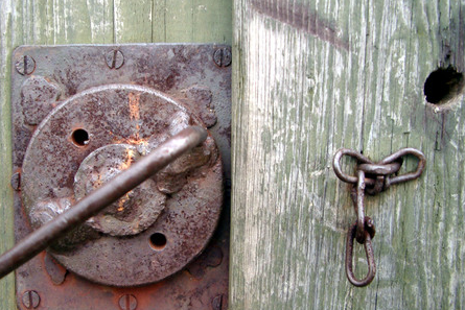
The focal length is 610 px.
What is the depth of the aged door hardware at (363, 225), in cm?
35.0
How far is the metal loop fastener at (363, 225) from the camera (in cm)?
35.0
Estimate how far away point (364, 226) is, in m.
0.338
